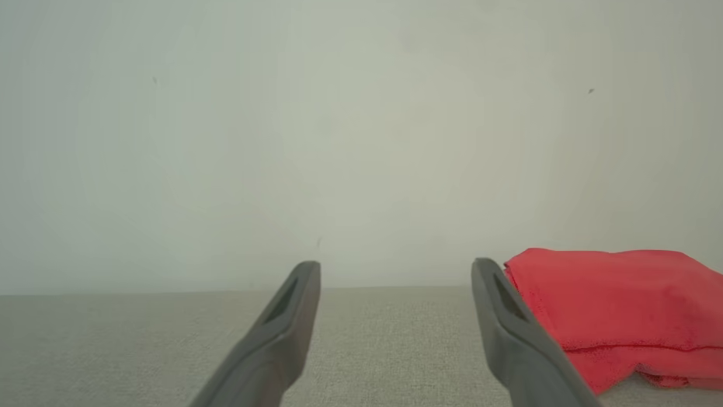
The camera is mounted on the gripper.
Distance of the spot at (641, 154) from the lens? roughly 49.0 centimeters
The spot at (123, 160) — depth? roughly 60.9 centimeters
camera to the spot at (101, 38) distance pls roughly 56.8 centimeters
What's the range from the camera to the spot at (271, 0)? roughly 52.3 centimeters
